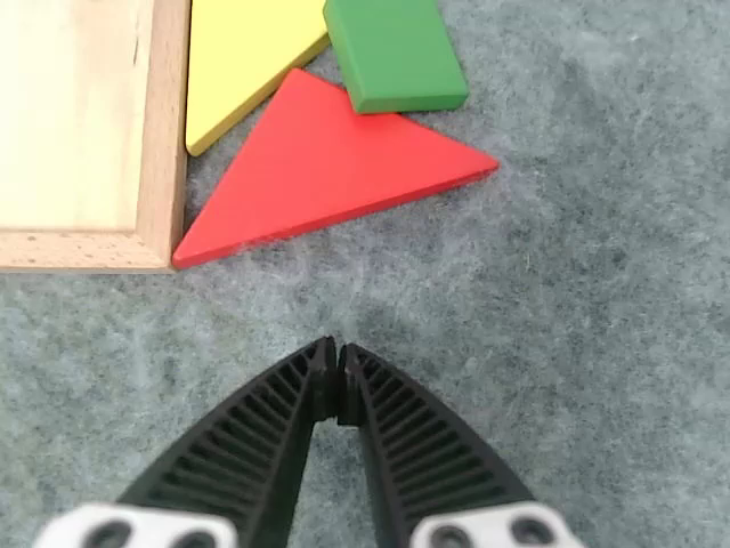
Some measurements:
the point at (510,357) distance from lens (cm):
14.5
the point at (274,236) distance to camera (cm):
14.7
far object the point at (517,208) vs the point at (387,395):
point at (517,208)
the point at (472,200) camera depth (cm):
15.3
